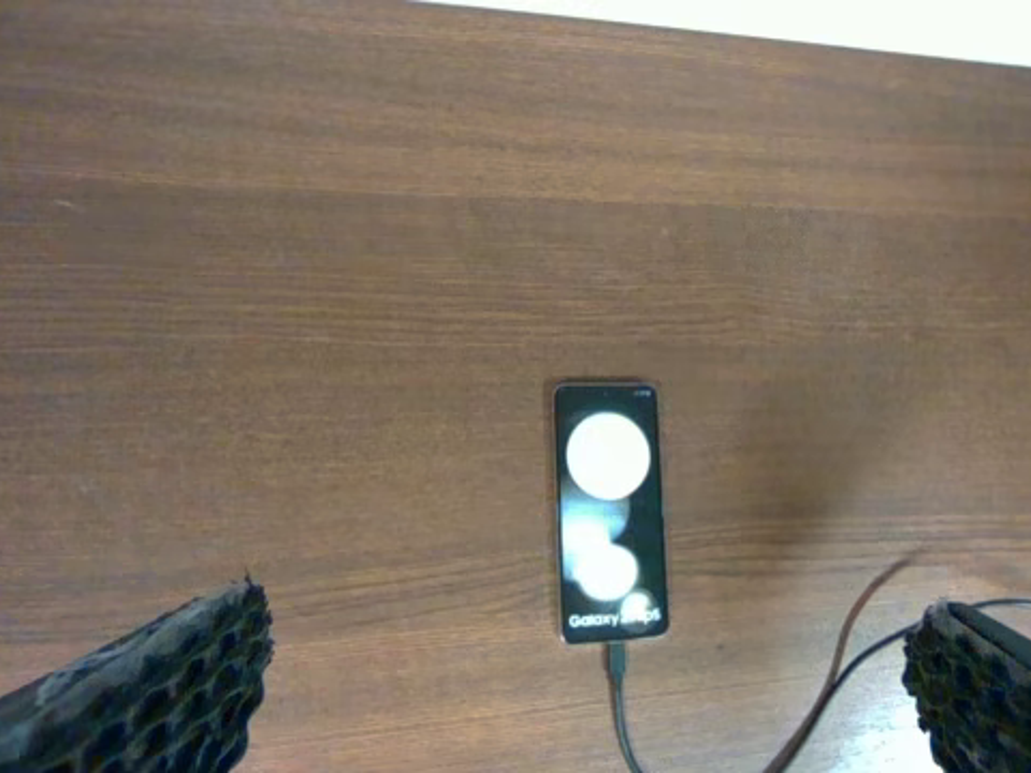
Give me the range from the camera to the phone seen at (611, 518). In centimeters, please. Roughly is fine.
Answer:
I'd say 45 cm.
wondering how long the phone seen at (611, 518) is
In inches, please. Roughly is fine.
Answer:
Around 6 in long.
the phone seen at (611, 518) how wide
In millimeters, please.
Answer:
I'd estimate 69 mm.
